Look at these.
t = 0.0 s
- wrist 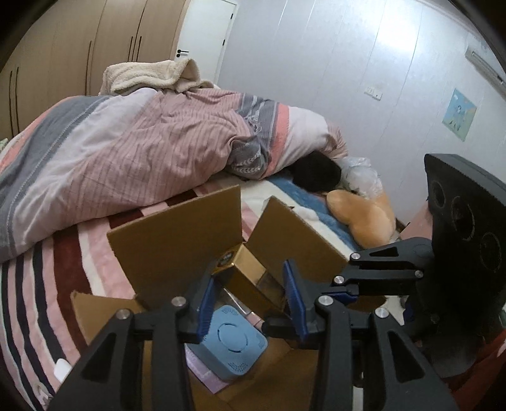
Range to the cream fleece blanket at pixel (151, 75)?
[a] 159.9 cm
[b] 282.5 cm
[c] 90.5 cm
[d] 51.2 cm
[d]
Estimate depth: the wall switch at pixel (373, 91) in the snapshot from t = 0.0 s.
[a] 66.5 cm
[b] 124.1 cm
[b]
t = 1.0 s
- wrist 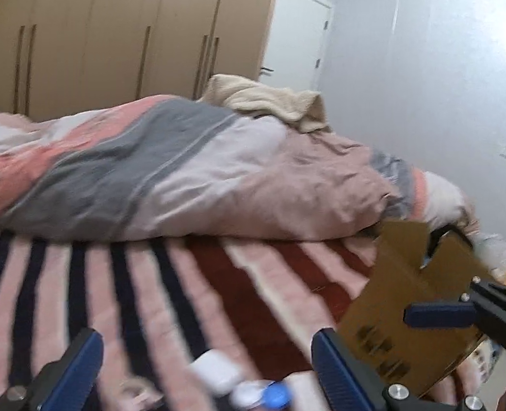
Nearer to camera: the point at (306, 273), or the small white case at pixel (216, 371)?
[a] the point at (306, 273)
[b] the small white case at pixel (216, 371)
[b]
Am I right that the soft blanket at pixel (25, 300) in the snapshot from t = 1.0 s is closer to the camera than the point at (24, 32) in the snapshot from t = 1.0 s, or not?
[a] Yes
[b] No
[a]
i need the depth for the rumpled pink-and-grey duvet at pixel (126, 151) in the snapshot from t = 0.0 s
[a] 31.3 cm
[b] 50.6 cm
[a]
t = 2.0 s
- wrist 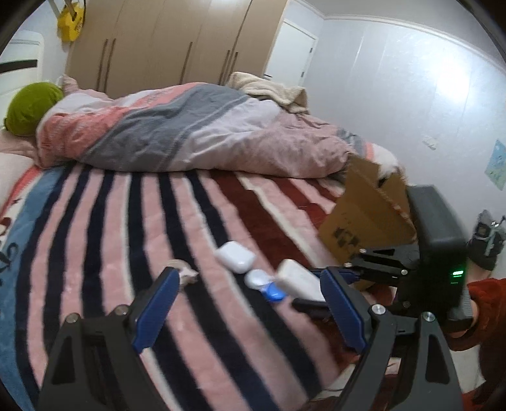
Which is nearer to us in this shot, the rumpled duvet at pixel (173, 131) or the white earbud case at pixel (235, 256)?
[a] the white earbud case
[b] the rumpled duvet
[a]
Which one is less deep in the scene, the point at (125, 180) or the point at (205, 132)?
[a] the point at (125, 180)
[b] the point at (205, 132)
[a]
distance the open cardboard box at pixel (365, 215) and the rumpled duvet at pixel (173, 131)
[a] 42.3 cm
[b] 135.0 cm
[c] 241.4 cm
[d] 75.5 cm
[a]
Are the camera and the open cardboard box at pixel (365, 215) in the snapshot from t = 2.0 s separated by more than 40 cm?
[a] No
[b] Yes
[a]
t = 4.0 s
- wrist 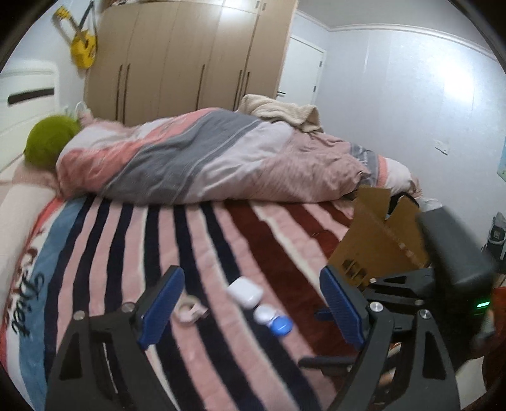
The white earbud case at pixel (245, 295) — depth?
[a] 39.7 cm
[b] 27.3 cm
[b]
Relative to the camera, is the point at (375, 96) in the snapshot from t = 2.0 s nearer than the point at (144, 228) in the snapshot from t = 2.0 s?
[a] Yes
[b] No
[b]
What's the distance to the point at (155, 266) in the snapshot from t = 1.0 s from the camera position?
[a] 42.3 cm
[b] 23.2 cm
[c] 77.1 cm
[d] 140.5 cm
[a]
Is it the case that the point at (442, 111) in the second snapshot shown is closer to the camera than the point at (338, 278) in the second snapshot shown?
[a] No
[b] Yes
[a]
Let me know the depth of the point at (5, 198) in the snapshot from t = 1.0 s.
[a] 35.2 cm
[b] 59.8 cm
[a]
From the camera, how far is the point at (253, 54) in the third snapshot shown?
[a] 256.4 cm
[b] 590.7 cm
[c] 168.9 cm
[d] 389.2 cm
[c]
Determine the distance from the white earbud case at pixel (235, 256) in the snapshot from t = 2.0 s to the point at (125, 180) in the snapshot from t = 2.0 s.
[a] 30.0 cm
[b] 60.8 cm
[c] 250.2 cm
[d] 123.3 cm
[a]
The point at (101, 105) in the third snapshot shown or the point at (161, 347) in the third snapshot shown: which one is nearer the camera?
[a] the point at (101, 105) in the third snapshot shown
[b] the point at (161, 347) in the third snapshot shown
[b]
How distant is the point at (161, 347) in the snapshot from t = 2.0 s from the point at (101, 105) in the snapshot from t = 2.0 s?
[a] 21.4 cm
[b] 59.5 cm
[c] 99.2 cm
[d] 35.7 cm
[b]
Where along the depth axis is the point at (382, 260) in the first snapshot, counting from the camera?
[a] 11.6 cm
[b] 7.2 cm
[a]
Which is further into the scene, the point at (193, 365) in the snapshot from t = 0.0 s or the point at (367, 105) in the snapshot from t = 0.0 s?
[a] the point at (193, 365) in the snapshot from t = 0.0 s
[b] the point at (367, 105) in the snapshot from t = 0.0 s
[b]
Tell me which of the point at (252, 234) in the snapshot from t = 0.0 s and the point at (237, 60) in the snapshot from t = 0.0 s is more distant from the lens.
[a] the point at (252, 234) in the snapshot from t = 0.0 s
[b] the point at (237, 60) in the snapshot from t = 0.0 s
[b]
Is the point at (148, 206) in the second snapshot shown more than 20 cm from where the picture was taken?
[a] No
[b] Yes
[b]
